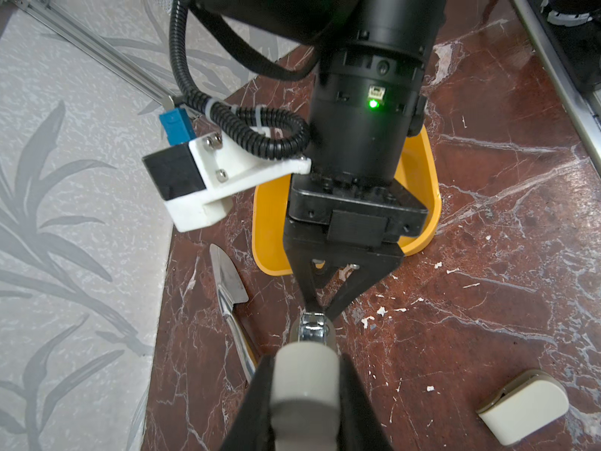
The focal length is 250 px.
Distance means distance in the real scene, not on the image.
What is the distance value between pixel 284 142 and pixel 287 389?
0.088 meters

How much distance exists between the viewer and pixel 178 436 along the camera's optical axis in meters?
0.433

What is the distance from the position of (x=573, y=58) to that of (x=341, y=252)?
33.1 cm

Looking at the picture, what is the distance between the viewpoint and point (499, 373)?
8.95 inches

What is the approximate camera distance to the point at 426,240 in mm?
241

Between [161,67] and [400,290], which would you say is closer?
[400,290]

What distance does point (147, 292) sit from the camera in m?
0.588

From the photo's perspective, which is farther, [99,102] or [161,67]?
[161,67]

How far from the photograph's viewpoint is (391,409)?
268 millimetres

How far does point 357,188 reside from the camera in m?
0.125

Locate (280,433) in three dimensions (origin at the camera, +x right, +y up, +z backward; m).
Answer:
(-0.006, -0.056, -0.073)

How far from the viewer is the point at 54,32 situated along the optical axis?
0.552m

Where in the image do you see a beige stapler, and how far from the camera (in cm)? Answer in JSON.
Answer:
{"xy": [306, 390], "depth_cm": 7.0}

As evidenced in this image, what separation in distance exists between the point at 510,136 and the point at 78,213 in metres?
0.723

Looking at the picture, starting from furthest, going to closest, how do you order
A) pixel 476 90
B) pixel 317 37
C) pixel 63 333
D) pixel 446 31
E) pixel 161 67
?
pixel 161 67 → pixel 63 333 → pixel 446 31 → pixel 476 90 → pixel 317 37

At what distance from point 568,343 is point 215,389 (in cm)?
44.7

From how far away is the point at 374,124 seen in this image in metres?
0.119

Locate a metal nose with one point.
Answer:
[311,330]

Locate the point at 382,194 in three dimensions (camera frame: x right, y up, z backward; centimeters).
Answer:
(4.1, 1.4, -12.4)
